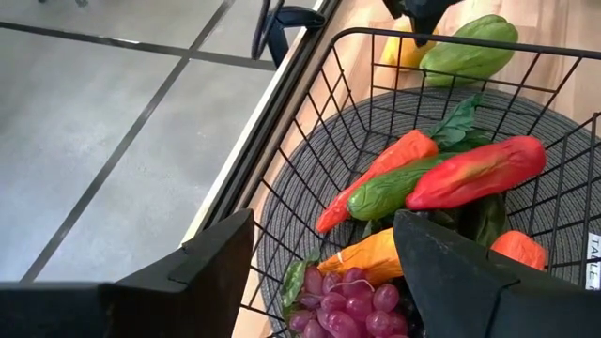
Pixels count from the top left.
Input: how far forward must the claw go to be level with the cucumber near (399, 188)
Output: 14.3 cm
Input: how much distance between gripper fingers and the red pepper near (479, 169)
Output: 19.1 cm
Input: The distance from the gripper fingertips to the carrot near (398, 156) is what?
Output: 20.8 cm
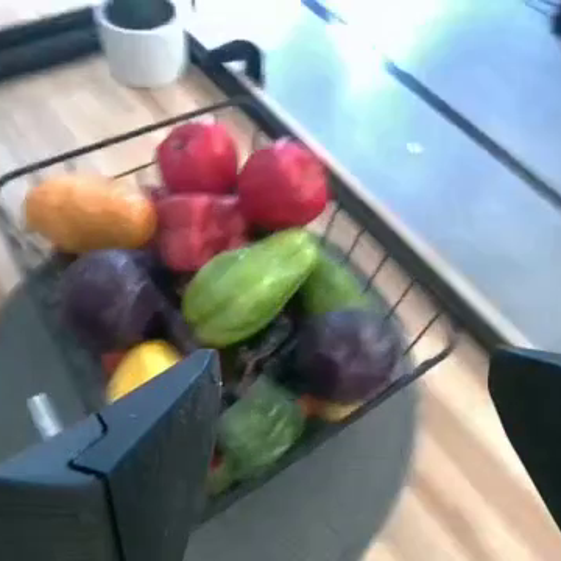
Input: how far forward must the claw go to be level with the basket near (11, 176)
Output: 27.3 cm
